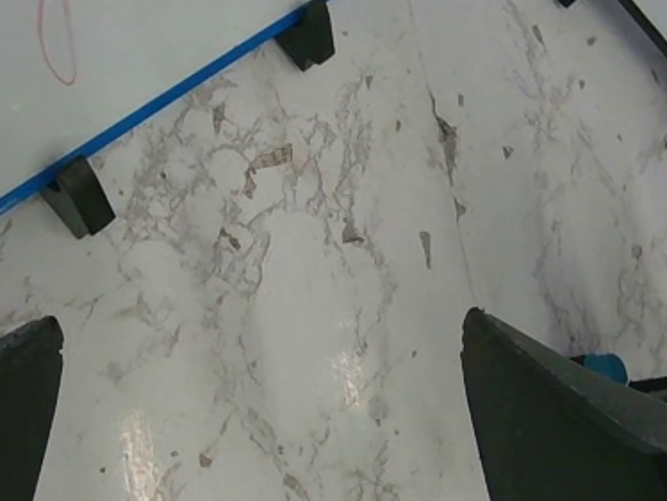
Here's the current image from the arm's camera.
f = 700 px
<question>Which is farther out, point 598,197 or point 257,141?</question>
<answer>Point 598,197</answer>
<question>Give me the range from the camera to point 314,70.</question>
<answer>Approximately 14.7 inches</answer>
<question>Which object, point 443,361 or point 218,289, has more distance to the camera?</question>
<answer>Point 443,361</answer>
